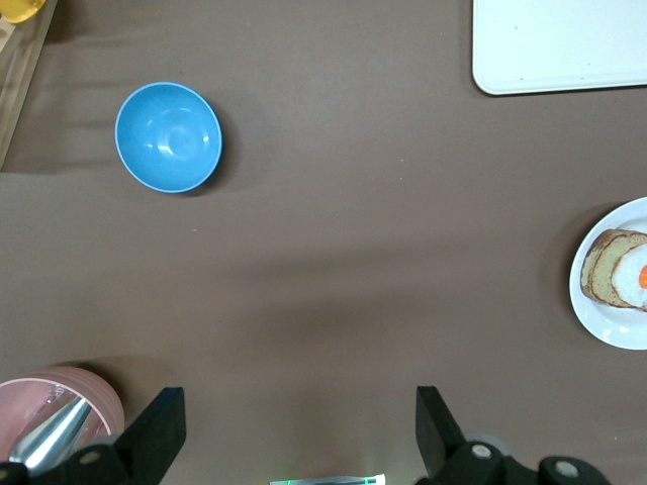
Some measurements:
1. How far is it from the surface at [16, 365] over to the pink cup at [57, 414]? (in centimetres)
About 11.4 centimetres
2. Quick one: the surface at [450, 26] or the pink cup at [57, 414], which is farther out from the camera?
The pink cup at [57, 414]
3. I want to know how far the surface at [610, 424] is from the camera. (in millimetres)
About 619 millimetres
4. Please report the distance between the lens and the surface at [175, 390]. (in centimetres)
About 14.4 centimetres
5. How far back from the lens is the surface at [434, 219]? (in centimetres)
About 55.7 centimetres
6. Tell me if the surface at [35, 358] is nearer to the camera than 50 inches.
Yes
